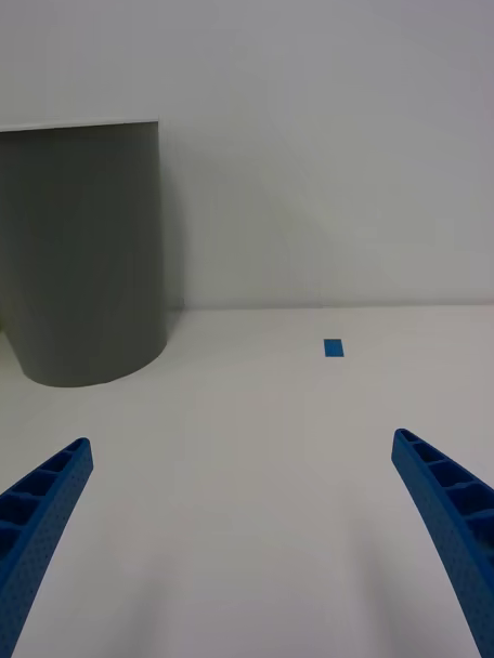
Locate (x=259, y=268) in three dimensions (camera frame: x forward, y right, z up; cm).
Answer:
(53.4, 1.5, 7.5)

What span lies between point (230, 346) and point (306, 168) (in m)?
0.217

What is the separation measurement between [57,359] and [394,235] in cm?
39.3

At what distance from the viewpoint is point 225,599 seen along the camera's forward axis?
0.716 ft

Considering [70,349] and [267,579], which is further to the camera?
[70,349]

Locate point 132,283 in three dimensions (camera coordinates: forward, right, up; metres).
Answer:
(0.388, -0.105, 0.042)

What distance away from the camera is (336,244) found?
0.513 metres

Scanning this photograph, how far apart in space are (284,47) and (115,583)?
47.9cm

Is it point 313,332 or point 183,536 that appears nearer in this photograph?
point 183,536

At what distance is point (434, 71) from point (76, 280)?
40.5 cm

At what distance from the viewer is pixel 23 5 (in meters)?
0.420

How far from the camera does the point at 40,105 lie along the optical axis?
460mm

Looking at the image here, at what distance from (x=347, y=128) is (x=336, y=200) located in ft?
0.253

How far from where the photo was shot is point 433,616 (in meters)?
0.206

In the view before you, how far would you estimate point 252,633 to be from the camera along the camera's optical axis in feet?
0.666

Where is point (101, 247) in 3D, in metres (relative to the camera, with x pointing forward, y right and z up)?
(0.353, -0.122, 0.069)

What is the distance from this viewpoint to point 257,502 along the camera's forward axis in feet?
0.897

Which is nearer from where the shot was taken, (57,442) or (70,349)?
(57,442)

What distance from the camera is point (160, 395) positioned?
387mm

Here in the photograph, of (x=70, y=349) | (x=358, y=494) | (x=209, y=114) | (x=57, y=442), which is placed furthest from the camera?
(x=209, y=114)

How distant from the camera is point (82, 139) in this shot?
0.307 m

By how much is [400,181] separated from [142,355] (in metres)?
0.341

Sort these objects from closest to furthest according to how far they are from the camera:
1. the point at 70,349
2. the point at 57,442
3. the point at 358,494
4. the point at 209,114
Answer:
the point at 358,494 → the point at 57,442 → the point at 70,349 → the point at 209,114
